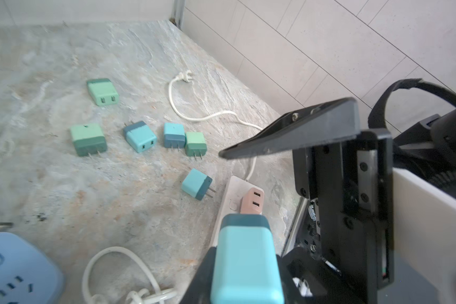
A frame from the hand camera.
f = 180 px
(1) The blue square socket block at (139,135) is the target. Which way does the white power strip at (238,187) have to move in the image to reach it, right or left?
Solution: left
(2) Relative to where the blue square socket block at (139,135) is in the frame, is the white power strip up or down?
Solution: down
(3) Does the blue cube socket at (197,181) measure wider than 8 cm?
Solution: no
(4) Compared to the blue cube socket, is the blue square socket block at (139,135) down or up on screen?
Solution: up
